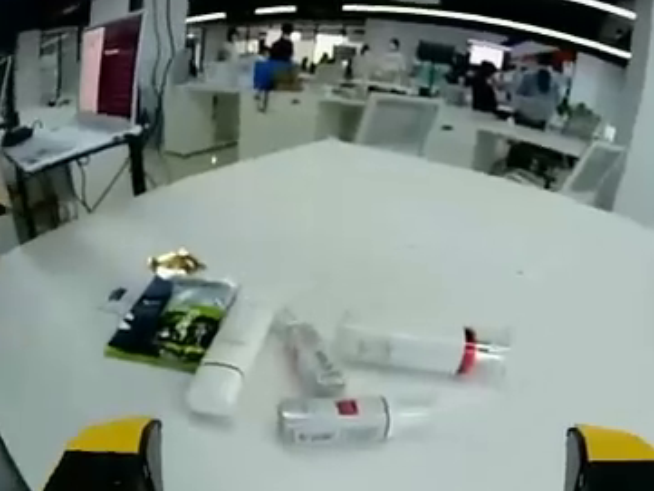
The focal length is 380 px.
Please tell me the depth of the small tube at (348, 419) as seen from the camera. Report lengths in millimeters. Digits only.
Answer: 264
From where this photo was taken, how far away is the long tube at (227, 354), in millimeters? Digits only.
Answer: 317
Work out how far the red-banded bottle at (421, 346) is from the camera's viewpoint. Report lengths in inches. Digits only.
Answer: 13.2
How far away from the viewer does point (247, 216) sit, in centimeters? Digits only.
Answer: 66.4
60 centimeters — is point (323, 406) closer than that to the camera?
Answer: yep
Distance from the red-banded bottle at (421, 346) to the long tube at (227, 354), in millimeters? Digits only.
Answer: 175
